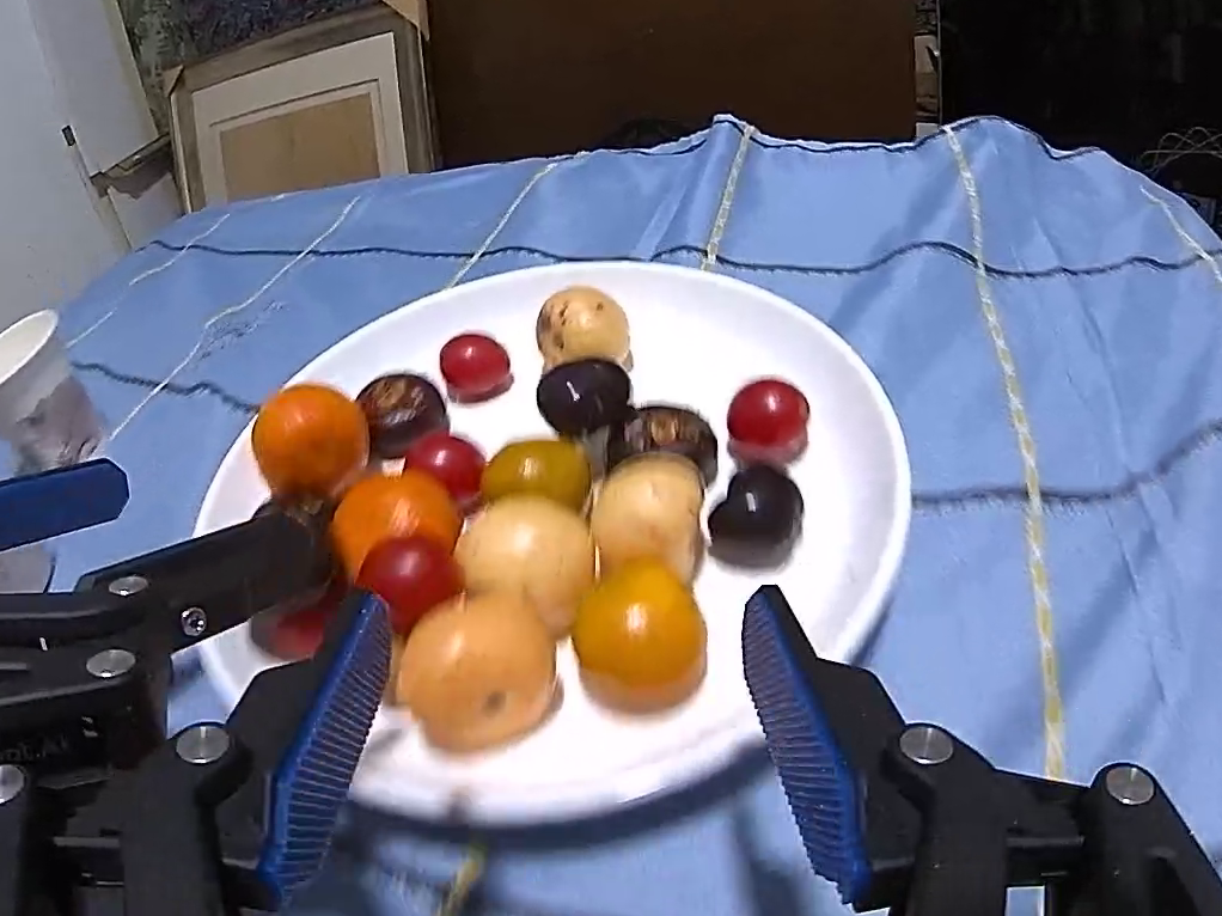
Is the yellow tomato @ [639, 635] wider than 0.08 meters in width?
A: No
B: Yes

A

The spot occupied by the yellow tomato @ [639, 635] is where the peach-colored round fruit @ [480, 673] needs to end up; what move in the camera's left/right, up/down and forward/back directions gets it there?
A: left: 0.041 meters, up: 0.009 meters and forward: 0.005 meters
B: right: 0.041 meters, up: 0.009 meters and forward: 0.005 meters

B

